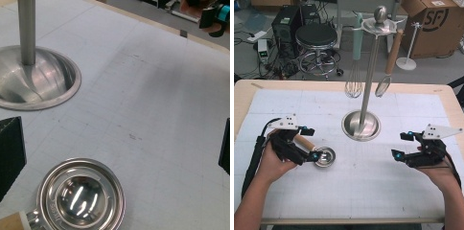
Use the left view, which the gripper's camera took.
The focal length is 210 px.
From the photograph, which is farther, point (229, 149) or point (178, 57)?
point (178, 57)

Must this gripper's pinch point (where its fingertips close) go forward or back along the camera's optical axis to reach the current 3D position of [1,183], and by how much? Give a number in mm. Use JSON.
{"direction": "back", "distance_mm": 40}

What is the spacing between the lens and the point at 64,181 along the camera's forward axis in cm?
17.6

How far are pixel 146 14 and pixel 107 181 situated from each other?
2.63 metres

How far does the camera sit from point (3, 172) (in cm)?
7.5

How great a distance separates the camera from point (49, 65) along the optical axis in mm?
297

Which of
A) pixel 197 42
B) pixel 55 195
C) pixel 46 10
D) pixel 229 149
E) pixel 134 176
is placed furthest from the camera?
pixel 197 42

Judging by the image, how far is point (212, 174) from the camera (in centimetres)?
24.3

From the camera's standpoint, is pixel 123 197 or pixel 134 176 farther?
pixel 134 176

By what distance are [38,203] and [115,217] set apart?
0.06 meters

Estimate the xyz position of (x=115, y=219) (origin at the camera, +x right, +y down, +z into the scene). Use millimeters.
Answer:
(0, 85, 167)

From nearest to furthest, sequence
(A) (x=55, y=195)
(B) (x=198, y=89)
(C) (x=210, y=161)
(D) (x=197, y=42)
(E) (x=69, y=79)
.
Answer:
(A) (x=55, y=195), (C) (x=210, y=161), (E) (x=69, y=79), (B) (x=198, y=89), (D) (x=197, y=42)

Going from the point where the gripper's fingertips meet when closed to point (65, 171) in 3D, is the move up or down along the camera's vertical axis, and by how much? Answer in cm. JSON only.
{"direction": "down", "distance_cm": 4.5}

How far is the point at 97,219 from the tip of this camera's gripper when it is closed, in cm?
9.3

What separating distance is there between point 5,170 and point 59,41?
1.099 feet

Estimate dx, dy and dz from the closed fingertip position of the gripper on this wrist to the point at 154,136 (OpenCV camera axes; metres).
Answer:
(0.046, 0.021, 0.150)

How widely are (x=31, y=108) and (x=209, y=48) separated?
1.514ft

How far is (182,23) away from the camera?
257.1cm

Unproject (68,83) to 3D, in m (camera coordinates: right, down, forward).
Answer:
(-0.065, -0.044, 0.286)

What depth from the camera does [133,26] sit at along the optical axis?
50.0 cm

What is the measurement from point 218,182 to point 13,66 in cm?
29.3

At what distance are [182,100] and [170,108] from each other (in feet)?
0.11

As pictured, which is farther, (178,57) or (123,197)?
(178,57)

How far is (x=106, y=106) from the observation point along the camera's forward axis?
0.915 ft

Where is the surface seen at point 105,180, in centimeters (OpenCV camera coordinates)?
(-0.9, 6.0, 18.8)

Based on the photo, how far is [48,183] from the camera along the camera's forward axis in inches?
6.76

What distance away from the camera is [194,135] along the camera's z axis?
0.929 feet
